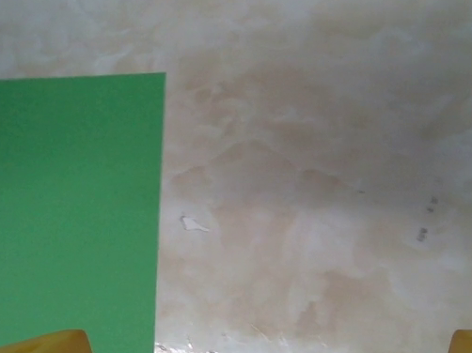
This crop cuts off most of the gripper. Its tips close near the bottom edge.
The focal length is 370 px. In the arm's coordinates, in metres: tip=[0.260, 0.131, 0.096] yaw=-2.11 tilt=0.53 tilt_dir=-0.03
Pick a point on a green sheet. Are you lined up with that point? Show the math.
Green sheet: at (64, 151)
Spot straight below the gripper: (319, 282)
Gap right in the image ≈ -0.148 m
Gap up in the image ≈ 0.071 m
Image right, in the arm's axes = (cos(yaw), sin(yaw)) = (cos(-2.11), sin(-2.11)) = (-0.513, -0.858)
Image up, in the arm's axes = (-sin(yaw), cos(yaw)) = (0.858, -0.513)
Move = gap right * image right + gap up * image up = -0.148 * (-0.513, -0.858) + 0.071 * (0.858, -0.513) = (0.137, 0.091) m
Goal = tip + move = (0.260, 0.131) + (0.137, 0.091) = (0.397, 0.222) m
Distance to move = sqrt(0.137^2 + 0.091^2) = 0.164 m
Lined up (within 0.02 m)? 0.164 >= 0.02, so no
